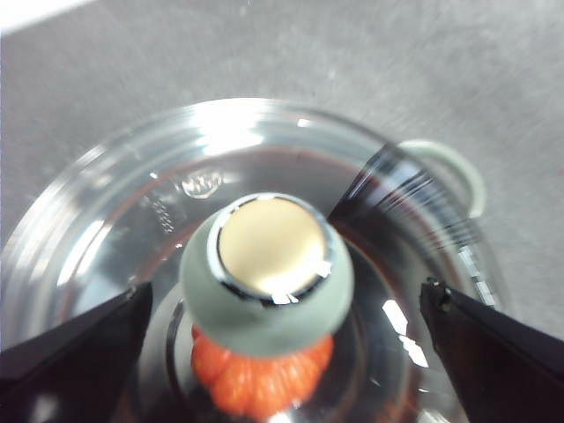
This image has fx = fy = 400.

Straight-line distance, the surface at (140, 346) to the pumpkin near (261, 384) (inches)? 4.0 inches
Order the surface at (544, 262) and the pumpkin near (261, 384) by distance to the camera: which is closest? The pumpkin near (261, 384)
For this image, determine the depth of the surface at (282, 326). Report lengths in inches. 6.0 inches
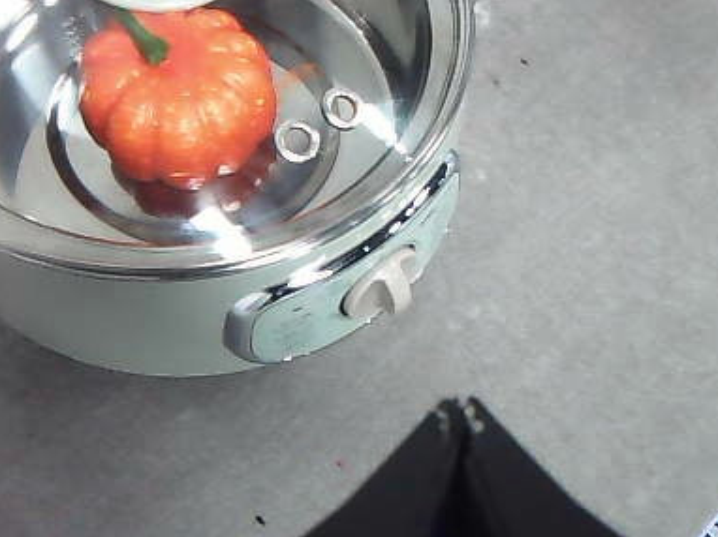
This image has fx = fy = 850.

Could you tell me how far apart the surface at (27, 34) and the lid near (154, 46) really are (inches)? 3.5 inches
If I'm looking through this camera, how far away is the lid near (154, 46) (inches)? 13.8 inches
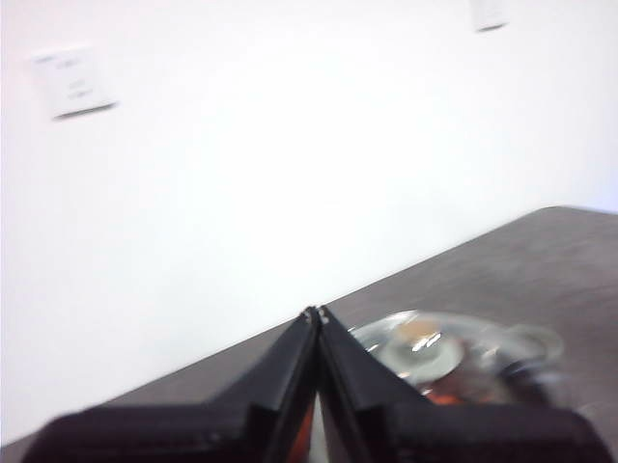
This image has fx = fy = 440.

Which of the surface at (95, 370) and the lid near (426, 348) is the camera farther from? The surface at (95, 370)
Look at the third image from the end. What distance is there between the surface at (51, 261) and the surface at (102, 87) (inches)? 12.3 inches
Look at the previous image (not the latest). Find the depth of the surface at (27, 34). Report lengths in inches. 15.9 inches
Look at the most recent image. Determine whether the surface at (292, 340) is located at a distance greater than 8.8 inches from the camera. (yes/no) No
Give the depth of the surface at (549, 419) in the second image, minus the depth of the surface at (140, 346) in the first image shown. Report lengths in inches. 12.0 inches
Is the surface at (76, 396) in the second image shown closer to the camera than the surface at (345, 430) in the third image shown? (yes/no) No
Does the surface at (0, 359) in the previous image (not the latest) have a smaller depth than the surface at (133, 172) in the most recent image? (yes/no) Yes
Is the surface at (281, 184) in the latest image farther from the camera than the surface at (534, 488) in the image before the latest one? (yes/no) Yes
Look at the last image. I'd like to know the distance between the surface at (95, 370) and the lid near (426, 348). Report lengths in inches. 23.0 inches
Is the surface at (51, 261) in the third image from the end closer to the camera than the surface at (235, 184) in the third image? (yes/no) Yes
